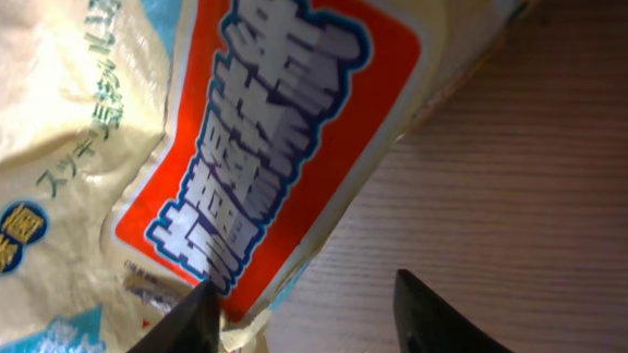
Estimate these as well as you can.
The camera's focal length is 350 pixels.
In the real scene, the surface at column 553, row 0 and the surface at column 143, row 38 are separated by 11.4 centimeters, point to point.
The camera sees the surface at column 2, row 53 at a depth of 9.2 centimeters.
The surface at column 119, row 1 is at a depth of 8.8 centimeters.
